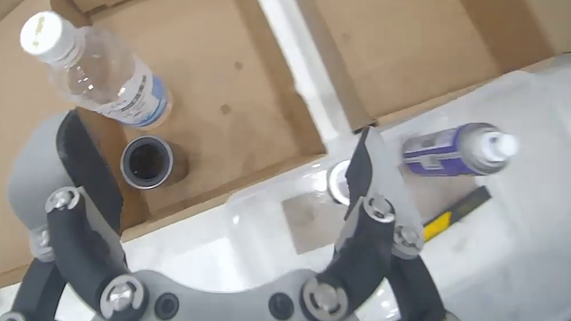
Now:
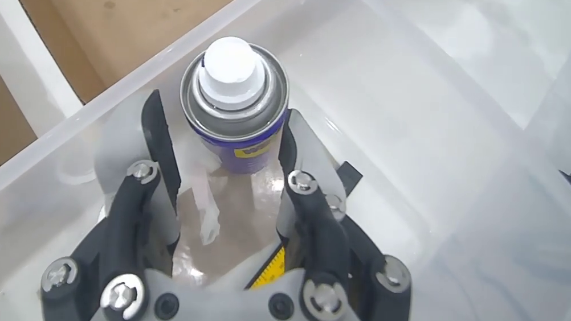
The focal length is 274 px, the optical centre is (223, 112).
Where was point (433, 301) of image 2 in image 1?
[508, 283]
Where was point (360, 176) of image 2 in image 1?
[488, 197]
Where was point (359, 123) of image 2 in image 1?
hidden
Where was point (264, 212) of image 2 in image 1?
[425, 200]
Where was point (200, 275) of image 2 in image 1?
hidden
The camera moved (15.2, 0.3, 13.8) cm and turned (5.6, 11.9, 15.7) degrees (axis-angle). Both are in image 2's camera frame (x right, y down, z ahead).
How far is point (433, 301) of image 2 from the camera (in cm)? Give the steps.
Same point in image 1: (508, 283)
Lens distortion: too large to triangulate
Depth by eye ≈ 17.2 cm
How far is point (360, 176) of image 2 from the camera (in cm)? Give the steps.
Same point in image 1: (488, 197)
Lens distortion: too large to triangulate
Depth by eye ≈ 19.1 cm
